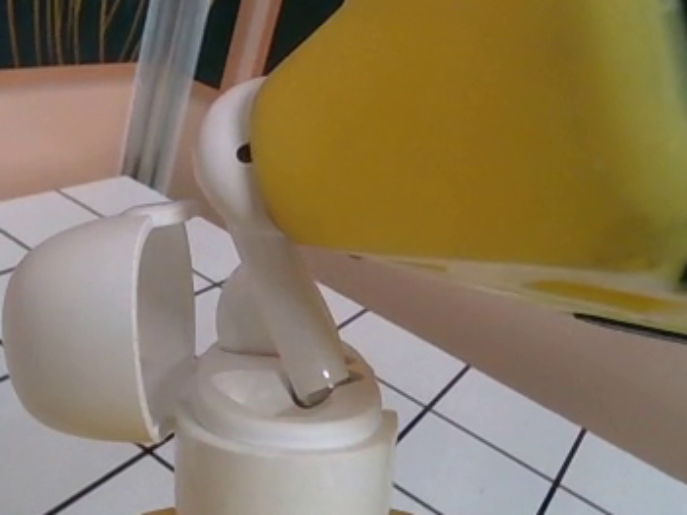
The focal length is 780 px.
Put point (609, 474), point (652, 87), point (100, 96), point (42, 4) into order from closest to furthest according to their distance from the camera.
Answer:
1. point (652, 87)
2. point (609, 474)
3. point (42, 4)
4. point (100, 96)

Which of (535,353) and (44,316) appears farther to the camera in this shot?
(535,353)

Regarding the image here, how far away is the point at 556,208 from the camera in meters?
0.051

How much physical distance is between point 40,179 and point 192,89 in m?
0.184

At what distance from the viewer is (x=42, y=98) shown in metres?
0.674

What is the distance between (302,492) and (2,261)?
567 mm

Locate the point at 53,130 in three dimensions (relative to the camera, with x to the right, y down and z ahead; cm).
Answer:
(-27.1, -11.9, 70.3)

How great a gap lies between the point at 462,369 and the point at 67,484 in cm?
35.5

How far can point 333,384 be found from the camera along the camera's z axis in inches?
2.78

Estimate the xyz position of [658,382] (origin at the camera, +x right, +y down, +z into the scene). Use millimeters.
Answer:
(255, 103, 660)

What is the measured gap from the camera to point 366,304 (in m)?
0.754

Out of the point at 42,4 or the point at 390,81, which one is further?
the point at 42,4

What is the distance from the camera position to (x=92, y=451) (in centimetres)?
42.3

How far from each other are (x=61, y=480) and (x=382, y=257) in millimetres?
385

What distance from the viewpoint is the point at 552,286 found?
6.1 centimetres

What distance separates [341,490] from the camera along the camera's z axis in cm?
6.5

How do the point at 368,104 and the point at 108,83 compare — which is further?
the point at 108,83

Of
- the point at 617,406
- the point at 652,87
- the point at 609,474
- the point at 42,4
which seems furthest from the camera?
the point at 617,406

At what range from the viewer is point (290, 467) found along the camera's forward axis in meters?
0.063

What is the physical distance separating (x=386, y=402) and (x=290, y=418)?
0.512m

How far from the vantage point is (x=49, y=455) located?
0.408m

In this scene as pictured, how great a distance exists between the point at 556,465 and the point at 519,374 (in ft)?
0.486

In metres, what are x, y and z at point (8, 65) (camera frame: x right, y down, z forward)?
(-0.280, -0.161, 0.625)
